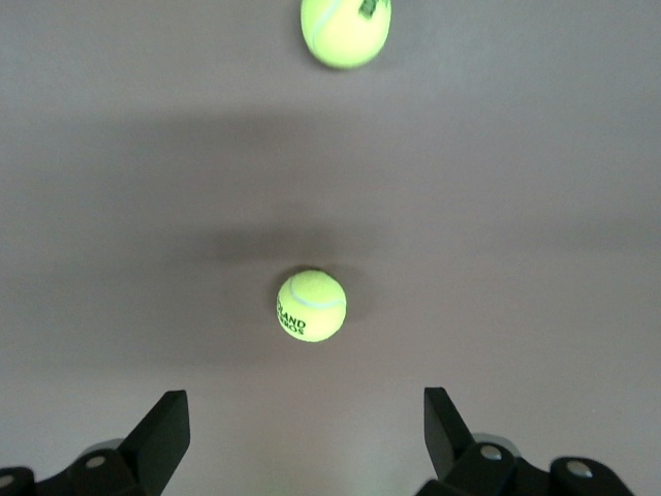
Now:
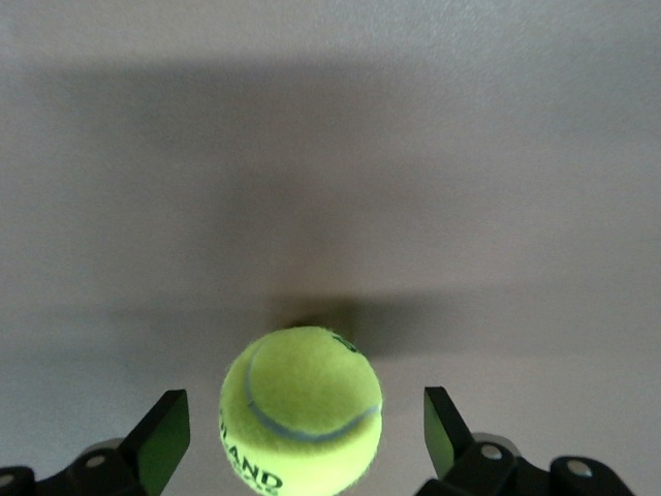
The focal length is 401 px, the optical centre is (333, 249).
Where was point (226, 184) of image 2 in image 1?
[282, 208]
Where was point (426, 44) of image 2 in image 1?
[361, 157]
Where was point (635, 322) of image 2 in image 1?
[462, 271]
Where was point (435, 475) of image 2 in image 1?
[378, 358]
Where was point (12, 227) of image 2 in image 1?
[188, 226]
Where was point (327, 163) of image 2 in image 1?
[324, 200]
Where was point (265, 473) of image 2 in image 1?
[299, 321]
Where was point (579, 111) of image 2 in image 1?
[422, 181]
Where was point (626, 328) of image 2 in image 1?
[459, 274]
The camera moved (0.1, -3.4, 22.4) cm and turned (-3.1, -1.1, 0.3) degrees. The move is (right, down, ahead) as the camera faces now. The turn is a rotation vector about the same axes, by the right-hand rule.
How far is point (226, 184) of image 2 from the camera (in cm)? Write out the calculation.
In image 1: (282, 208)
Lens distortion: small
Without the rotation = (282, 208) rotated by (3.1, 1.1, -0.3) degrees = (289, 186)
Shift in x = 289 - 226 = 63 px
Pixels from centre = 289 - 333 = -44 px
Depth = (focal length · move right - pixels from centre · move ahead) / shift = (401 · 0.1 - (-44) · 22.4) / 63 = (40.1 - (-985.6)) / 63 = 1025.7 / 63 = 16.3 cm
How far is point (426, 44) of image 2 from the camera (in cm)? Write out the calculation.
In image 1: (361, 157)
Lens distortion: small
Without the rotation = (361, 157) rotated by (3.1, 1.1, -0.3) degrees = (369, 134)
Shift in y = 134 - 44 = 90 px
Pixels from centre = 134 - 249 = -115 px
Depth = (focal length · move down - pixels from centre · move ahead) / shift = (401 · (-3.4) - (-115) · 22.4) / 90 = (-1363.4 - (-2576)) / 90 = 1212.6 / 90 = 13.5 cm
